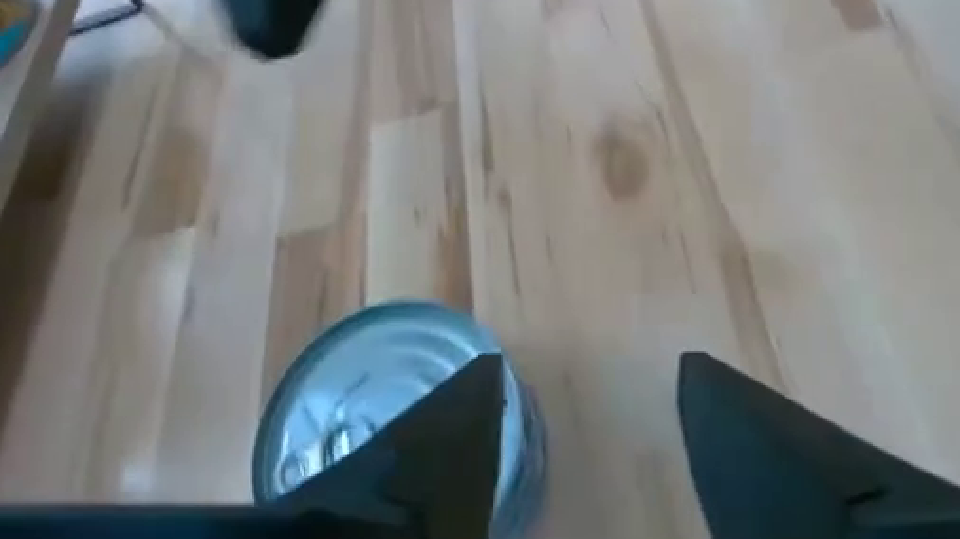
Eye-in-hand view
(1) Work out how far left or right the blue albacore tuna tin at (397, 346) is from the claw. Report lengths in centimetres. A rough figure will do. Answer in JSON. Use signs: + is left.
Solution: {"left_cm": 5}
(2) Along the gripper's axis, how far is the blue albacore tuna tin at (397, 346) ahead of the jaws in centimetres? A rough figure will do. Answer in JSON.
Solution: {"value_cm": 7}
